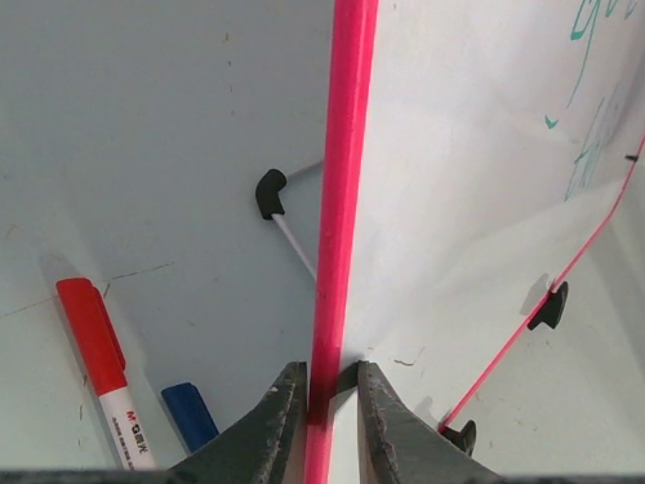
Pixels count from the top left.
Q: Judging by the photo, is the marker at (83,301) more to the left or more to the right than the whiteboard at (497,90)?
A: left
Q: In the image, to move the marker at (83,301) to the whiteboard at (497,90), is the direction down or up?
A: up
